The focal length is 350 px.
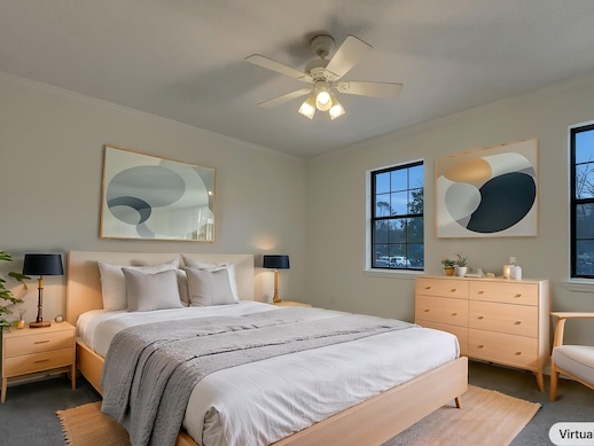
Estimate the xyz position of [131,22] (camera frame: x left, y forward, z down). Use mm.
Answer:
(1112, 2500, -1349)

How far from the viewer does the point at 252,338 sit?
2.22 m

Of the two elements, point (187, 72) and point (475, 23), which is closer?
point (475, 23)

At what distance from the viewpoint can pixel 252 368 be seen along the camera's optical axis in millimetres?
1705

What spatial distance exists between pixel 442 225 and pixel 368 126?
1.47 meters

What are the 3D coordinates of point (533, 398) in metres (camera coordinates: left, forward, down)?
(-1.91, 2.70, 1.41)

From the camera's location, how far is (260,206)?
200 inches

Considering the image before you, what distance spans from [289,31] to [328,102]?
539 millimetres

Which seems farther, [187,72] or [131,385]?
[187,72]

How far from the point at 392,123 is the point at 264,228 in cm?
224

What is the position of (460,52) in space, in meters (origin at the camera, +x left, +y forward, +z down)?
(-1.25, 2.68, -1.29)

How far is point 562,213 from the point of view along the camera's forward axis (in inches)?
124

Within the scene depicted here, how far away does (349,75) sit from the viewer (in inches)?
121

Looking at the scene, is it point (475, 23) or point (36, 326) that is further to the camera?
point (36, 326)

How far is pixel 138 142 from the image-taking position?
4.03 metres

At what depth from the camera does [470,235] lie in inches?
148

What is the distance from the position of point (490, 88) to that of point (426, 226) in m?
1.61

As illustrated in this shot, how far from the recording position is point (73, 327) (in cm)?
311

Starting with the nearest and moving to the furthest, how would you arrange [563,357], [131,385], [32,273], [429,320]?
[131,385], [563,357], [32,273], [429,320]

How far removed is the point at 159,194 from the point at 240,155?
1.26 meters

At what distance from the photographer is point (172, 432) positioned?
1.53 m

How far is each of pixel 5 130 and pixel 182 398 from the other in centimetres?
311

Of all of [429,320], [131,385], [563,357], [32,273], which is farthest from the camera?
[429,320]
